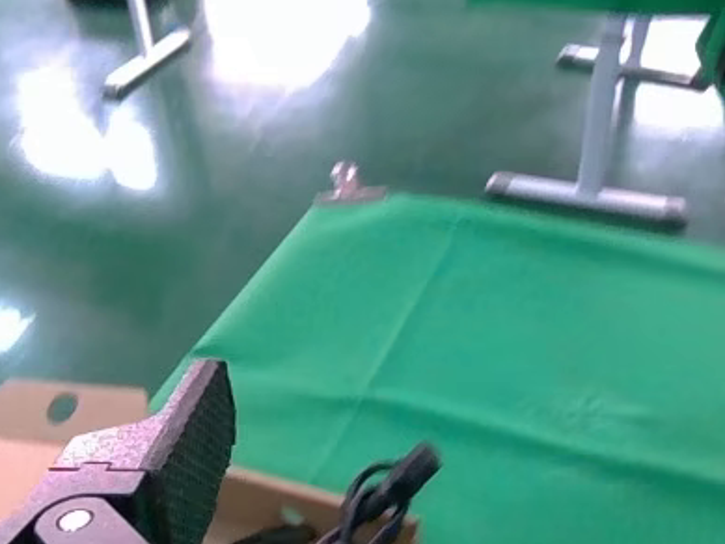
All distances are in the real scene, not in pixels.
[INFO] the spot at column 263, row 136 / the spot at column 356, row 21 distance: 0.9 m
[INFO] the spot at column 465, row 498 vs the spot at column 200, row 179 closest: The spot at column 465, row 498
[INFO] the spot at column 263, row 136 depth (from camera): 2.5 m
